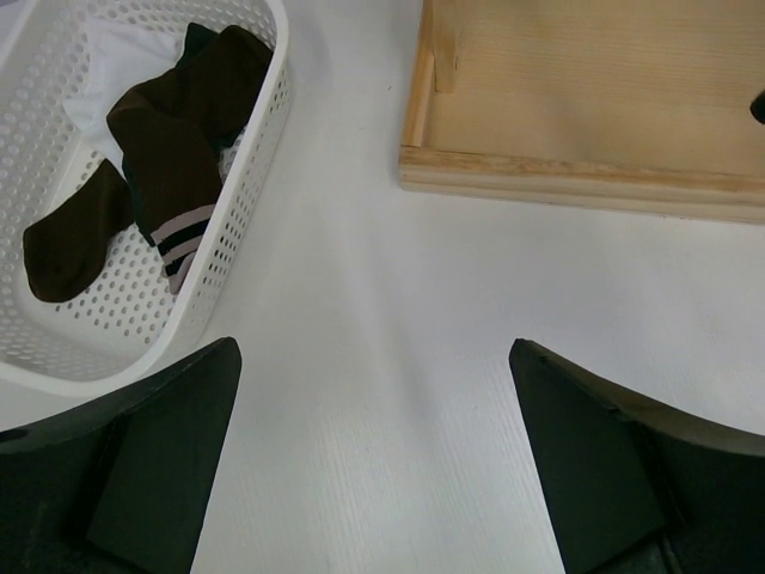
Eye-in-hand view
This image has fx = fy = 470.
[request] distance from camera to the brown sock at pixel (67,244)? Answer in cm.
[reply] 42.3 cm
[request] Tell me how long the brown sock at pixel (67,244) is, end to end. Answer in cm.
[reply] 11.9 cm
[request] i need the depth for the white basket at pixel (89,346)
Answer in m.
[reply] 0.408 m
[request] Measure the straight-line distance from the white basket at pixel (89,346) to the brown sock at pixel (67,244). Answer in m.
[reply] 0.097 m
